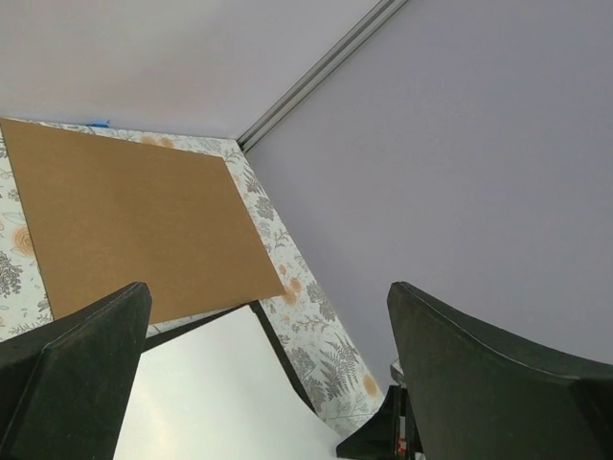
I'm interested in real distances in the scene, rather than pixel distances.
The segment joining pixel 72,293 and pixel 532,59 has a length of 76 cm.
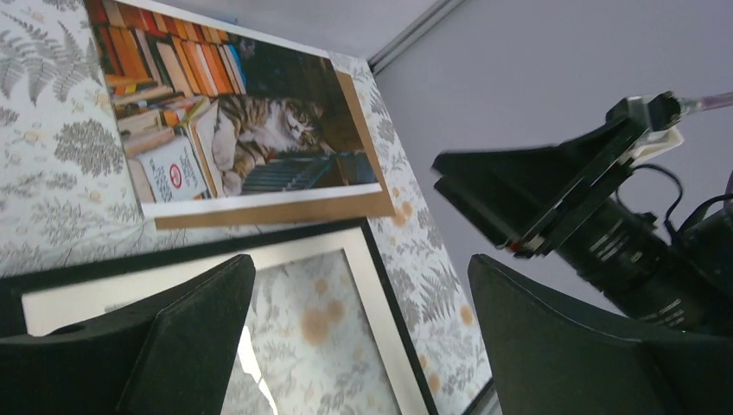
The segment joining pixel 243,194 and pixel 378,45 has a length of 52 cm.
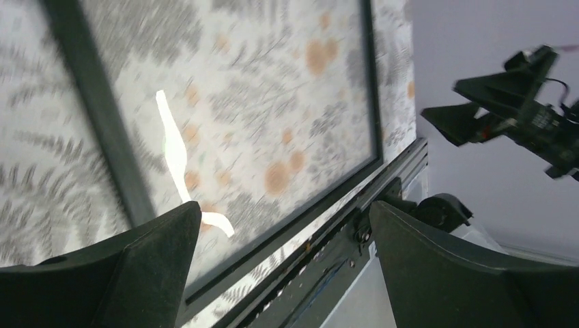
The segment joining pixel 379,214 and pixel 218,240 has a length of 20 cm.
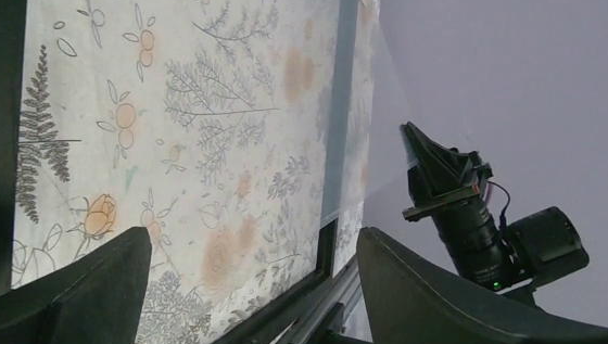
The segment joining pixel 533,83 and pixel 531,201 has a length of 18 cm.
